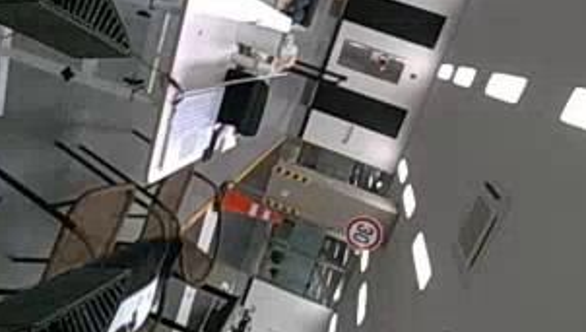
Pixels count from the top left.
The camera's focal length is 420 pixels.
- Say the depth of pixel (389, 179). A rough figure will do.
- The camera is 925 cm from pixel (389, 179).
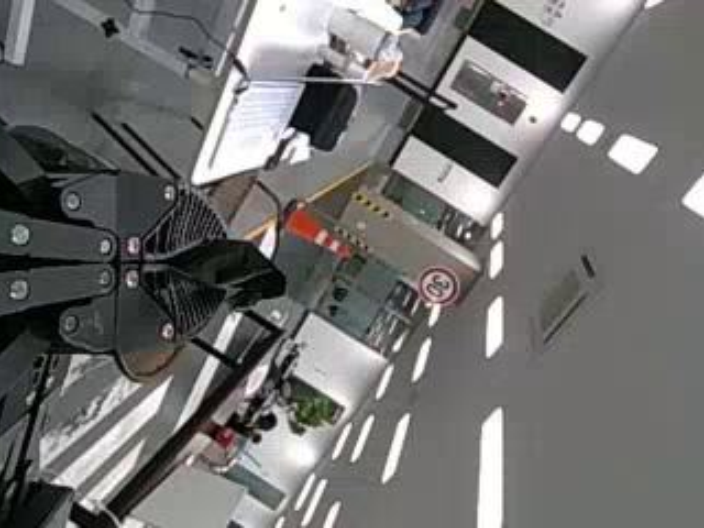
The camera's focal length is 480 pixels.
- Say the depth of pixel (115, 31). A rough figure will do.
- The camera is 114 cm from pixel (115, 31).
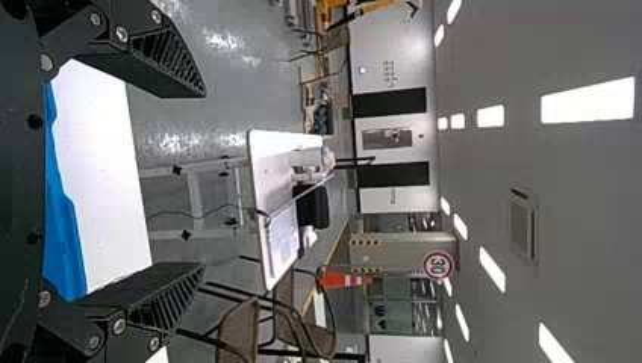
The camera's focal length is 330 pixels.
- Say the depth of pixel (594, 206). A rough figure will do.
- The camera is 254 cm from pixel (594, 206).
